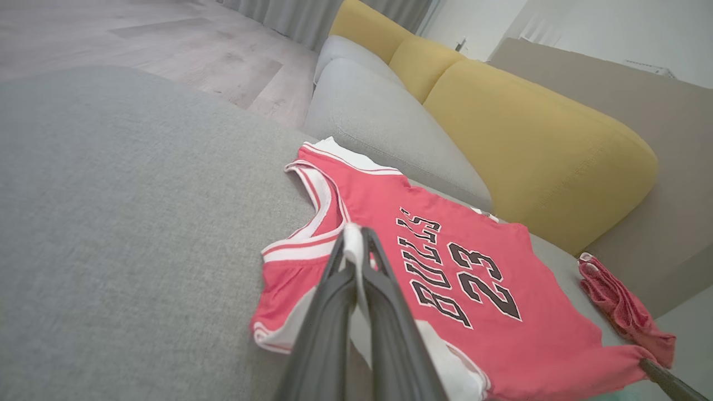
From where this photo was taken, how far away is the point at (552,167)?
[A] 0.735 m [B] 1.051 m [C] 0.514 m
[A]
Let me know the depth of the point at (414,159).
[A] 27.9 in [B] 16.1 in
[A]
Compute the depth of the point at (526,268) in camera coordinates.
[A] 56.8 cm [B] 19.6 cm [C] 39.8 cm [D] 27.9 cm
[C]
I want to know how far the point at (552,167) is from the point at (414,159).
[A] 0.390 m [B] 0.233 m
[A]
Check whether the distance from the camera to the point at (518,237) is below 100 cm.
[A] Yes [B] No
[A]
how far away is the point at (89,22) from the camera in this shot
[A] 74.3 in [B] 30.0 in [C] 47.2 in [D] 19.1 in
[C]
